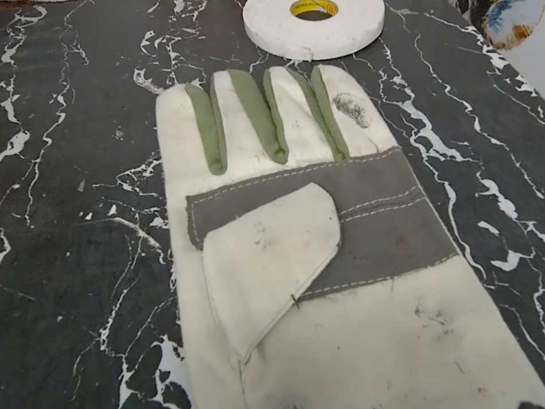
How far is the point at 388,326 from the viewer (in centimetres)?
16.5

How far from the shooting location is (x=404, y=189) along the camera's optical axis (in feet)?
0.686

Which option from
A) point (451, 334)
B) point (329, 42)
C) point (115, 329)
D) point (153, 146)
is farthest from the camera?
point (329, 42)

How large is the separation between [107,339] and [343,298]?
0.349ft

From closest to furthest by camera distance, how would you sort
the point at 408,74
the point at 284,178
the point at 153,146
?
the point at 284,178, the point at 153,146, the point at 408,74

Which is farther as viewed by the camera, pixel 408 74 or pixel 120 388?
pixel 408 74

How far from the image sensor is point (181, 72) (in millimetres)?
311

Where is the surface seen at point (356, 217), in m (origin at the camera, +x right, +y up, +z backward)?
(0.046, -0.007, -0.200)

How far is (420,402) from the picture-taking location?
0.145m

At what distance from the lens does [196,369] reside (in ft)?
0.542

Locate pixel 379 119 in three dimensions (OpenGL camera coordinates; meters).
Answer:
(0.071, 0.051, -0.244)

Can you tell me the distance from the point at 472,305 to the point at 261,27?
258mm

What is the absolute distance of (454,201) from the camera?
0.671ft

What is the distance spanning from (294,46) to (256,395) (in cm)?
24.1

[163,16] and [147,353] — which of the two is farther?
[163,16]

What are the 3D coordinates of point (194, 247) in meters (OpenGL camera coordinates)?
(-0.037, -0.020, -0.203)

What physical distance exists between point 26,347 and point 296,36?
0.841ft

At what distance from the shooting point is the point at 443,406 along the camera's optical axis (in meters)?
0.143

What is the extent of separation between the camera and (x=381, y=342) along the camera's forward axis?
0.161 m

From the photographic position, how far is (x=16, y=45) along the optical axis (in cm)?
35.1

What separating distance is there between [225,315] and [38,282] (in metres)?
0.097

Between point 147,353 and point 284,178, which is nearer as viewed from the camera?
point 147,353
